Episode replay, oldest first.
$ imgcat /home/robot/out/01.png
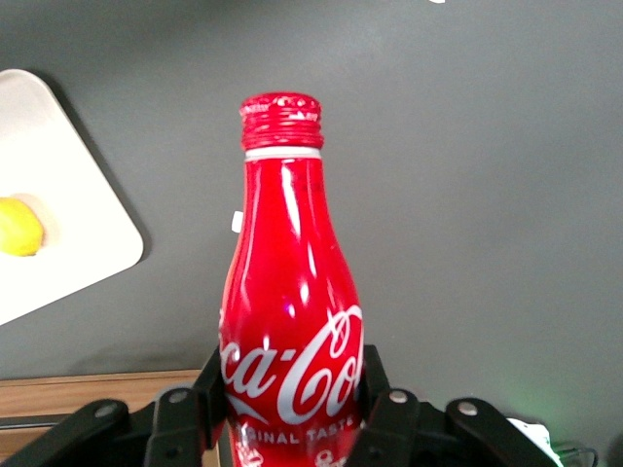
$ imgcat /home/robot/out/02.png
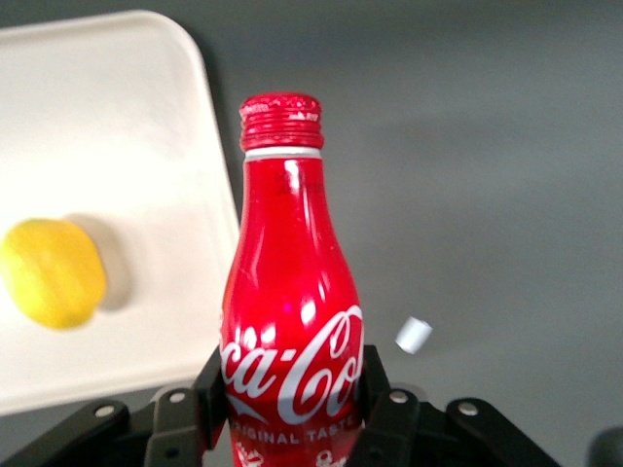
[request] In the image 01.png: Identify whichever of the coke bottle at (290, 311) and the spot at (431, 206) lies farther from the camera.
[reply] the spot at (431, 206)
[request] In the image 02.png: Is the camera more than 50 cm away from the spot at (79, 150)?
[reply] no
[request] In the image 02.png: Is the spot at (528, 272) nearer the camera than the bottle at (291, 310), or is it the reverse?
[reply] the bottle at (291, 310)
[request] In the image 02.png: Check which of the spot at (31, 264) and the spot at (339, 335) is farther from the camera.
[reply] the spot at (31, 264)
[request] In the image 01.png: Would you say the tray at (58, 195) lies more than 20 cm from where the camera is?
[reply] yes
